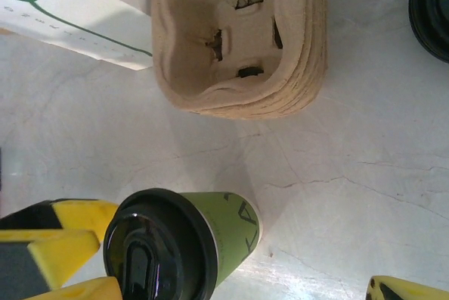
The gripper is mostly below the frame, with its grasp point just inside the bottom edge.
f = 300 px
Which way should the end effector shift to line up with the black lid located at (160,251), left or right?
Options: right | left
left
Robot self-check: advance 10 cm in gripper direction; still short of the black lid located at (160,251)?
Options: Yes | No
No
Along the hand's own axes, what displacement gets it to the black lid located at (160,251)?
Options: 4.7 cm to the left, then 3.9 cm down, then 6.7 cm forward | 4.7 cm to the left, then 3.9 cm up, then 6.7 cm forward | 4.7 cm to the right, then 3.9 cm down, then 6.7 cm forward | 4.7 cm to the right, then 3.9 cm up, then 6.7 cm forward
4.7 cm to the left, then 3.9 cm down, then 6.7 cm forward
